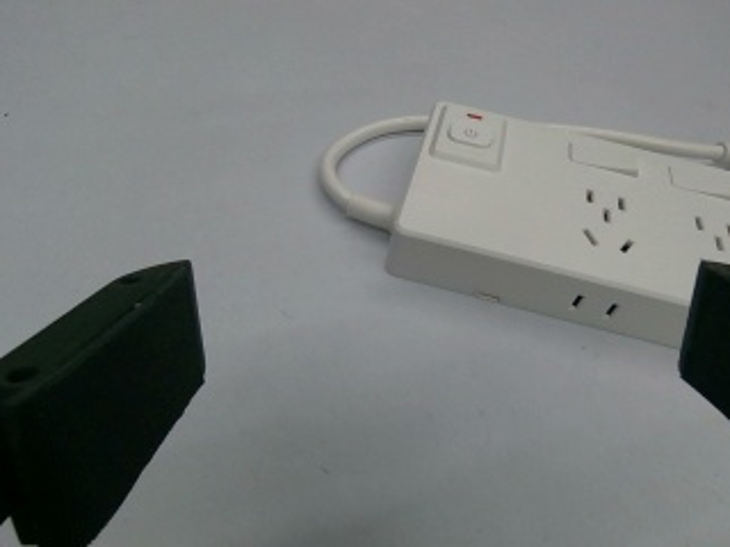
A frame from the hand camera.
Looking through the camera, point <516, 520> is about 140 mm away.
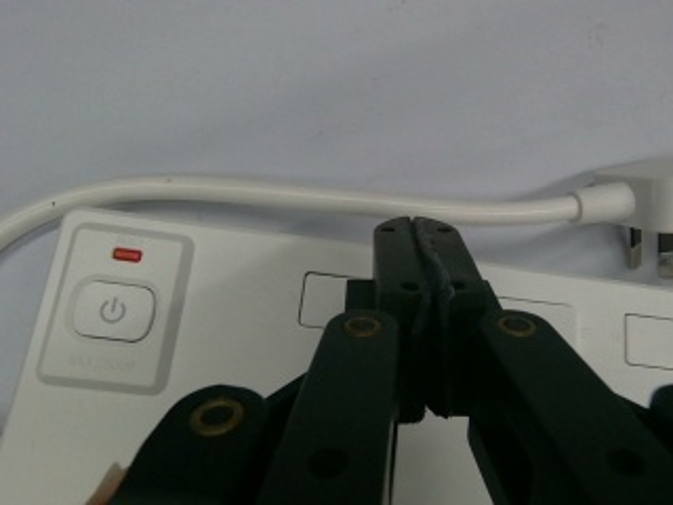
Looking through the camera, point <625, 215> is about 128 mm away.
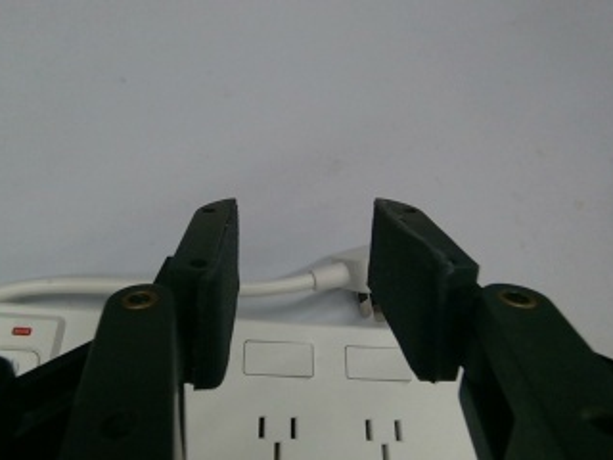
Looking through the camera, the plug at <341, 276> is about 199 mm away.
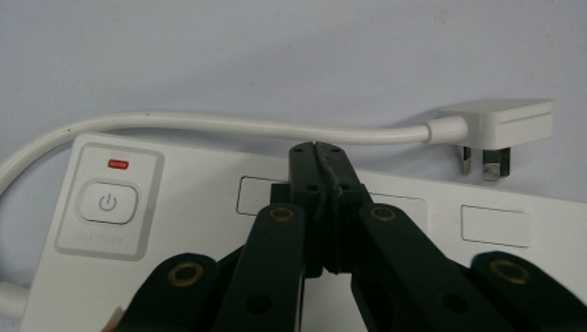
Looking through the camera, the plug at <500, 129> is about 120 mm away.
